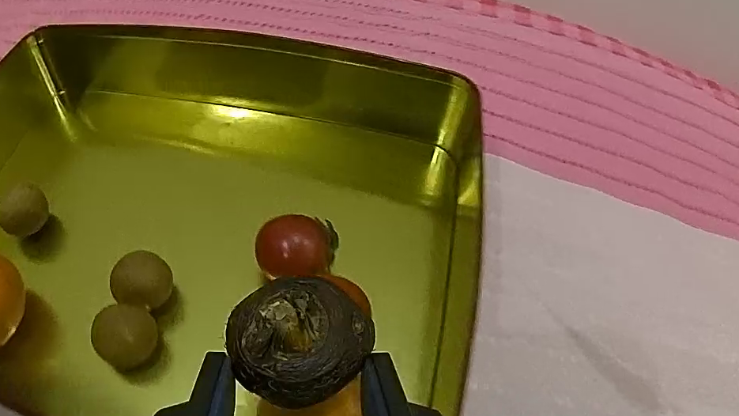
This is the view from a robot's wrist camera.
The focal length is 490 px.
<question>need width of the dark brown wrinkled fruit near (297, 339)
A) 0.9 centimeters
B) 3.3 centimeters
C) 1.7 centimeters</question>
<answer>B</answer>
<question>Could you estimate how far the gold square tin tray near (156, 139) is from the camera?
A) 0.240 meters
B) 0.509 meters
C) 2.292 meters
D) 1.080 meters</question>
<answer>A</answer>
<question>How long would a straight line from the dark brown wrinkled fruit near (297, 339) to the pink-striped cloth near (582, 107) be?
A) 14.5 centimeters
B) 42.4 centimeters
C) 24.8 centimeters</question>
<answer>C</answer>
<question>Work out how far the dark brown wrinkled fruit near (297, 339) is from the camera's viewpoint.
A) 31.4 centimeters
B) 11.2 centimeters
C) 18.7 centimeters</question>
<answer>B</answer>
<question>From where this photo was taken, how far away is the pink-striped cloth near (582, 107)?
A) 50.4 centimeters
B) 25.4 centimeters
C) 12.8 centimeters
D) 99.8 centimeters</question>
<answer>B</answer>
